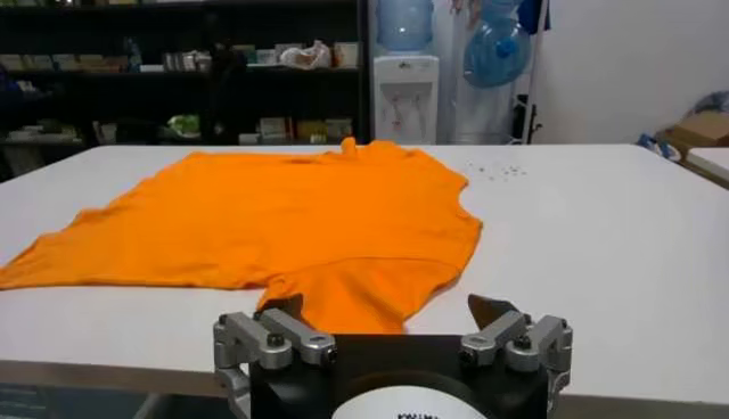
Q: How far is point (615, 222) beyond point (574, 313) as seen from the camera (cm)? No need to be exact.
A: ~14 centimeters
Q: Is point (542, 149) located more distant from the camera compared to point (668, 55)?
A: No
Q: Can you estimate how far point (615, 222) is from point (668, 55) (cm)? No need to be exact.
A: ~206 centimeters
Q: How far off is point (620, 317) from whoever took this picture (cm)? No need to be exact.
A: ~32 centimeters
